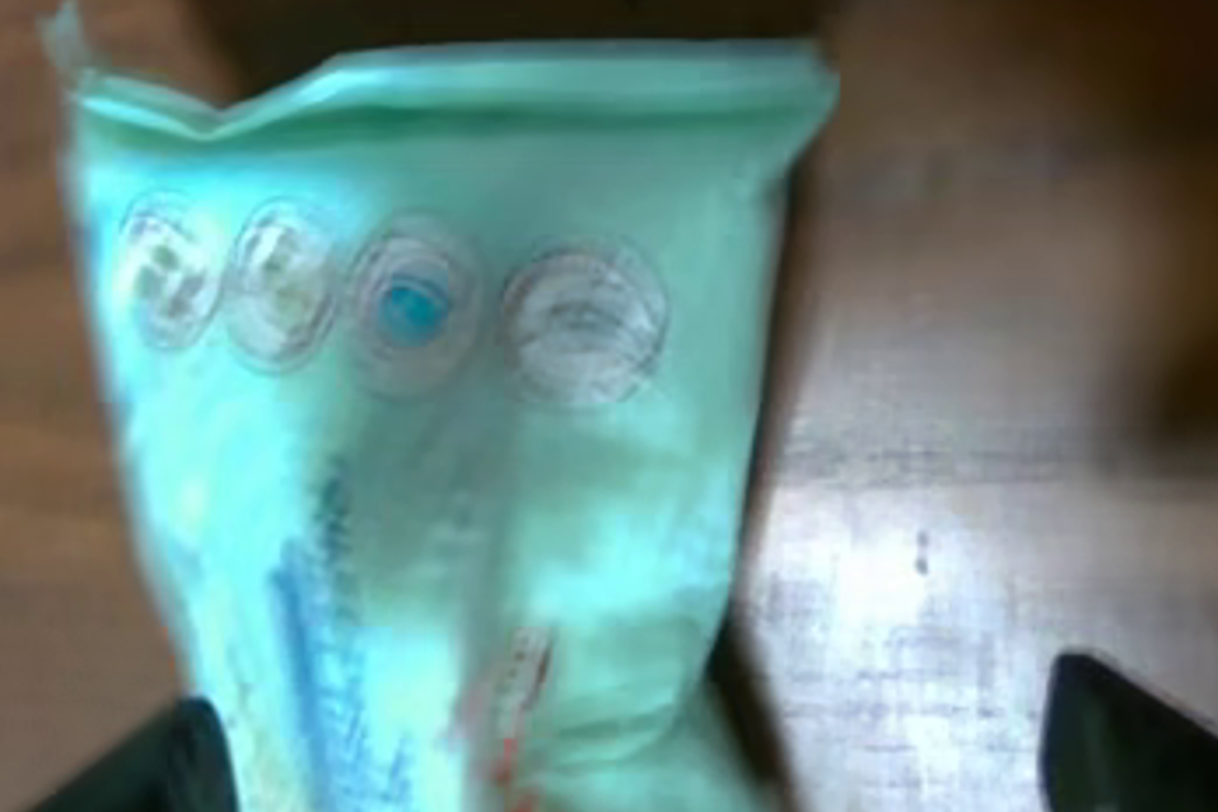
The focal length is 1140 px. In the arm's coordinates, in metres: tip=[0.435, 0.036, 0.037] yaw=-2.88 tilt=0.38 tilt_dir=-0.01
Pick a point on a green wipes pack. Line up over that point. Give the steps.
Green wipes pack: at (425, 257)
Spot straight below the gripper: (702, 607)
Gap right in the picture ~ -0.024 m
Gap up in the picture ~ 0.038 m
Picture right, in the arm's axes = (cos(yaw), sin(yaw)) = (cos(-2.88), sin(-2.88)) = (-0.966, -0.259)
Picture up, in the arm's axes = (-sin(yaw), cos(yaw)) = (0.259, -0.966)
Move = gap right * picture right + gap up * picture up = -0.024 * (-0.966, -0.259) + 0.038 * (0.259, -0.966) = (0.033, -0.030) m
New position = tip + move = (0.435, 0.036) + (0.033, -0.030) = (0.468, 0.006) m
Length of the move = sqrt(0.033**2 + (-0.030)**2) = 0.045 m
Lined up already (within 0.02 m)? 0.045 >= 0.02, so no
